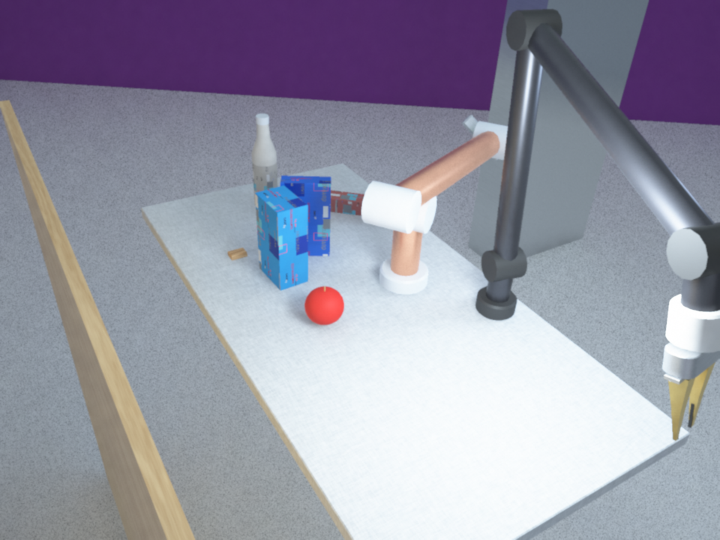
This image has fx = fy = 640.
1. What's the depth of the block at <237, 253> in this frame? [m]
It's roughly 1.41 metres from the lens.
2. How far from the camera would you say the bottle at <263, 157> is? [m]
It's about 1.53 metres away.
3. How far from the camera would you say the box at <282, 237> is? [m]
About 1.25 metres.
